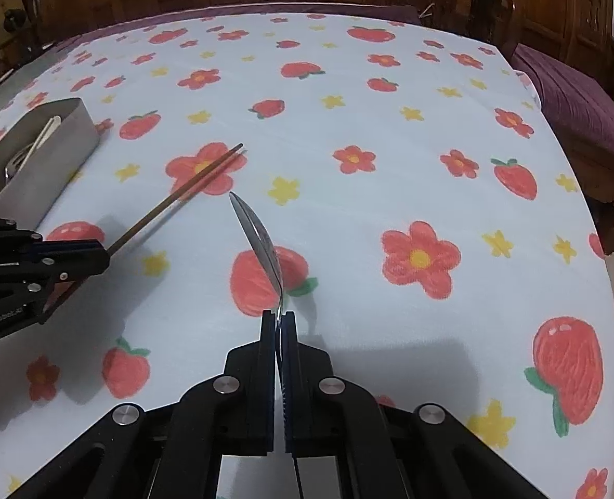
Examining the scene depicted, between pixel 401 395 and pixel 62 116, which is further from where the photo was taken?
pixel 62 116

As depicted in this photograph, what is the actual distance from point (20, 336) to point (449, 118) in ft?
1.430

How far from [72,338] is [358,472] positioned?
203 millimetres

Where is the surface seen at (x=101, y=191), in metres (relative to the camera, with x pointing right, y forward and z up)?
(-0.183, 0.241, 0.052)

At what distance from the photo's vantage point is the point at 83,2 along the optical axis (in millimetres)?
984

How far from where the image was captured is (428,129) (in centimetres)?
27.7

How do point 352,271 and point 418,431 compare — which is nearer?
point 418,431

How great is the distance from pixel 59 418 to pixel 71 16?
2.001m

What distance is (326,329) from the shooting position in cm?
17.6

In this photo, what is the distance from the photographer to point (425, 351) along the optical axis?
0.548 feet

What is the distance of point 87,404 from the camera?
14.3cm

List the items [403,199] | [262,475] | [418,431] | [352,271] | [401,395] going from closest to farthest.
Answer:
[418,431]
[262,475]
[401,395]
[352,271]
[403,199]

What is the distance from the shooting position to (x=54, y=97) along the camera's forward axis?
0.384 m

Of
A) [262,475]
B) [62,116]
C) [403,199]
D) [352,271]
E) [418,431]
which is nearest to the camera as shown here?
[418,431]

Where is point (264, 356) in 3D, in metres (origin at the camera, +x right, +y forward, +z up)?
(-0.012, 0.093, -0.033)

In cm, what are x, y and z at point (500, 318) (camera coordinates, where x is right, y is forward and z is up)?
(12.5, 17.5, -4.4)

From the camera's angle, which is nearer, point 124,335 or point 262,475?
point 262,475

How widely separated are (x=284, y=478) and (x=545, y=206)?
0.942 ft

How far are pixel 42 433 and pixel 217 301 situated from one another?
157 mm

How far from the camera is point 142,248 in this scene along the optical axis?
20.6 centimetres

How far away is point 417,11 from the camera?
0.863 meters

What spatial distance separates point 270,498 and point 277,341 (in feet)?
0.310

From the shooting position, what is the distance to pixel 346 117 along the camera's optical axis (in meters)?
0.286
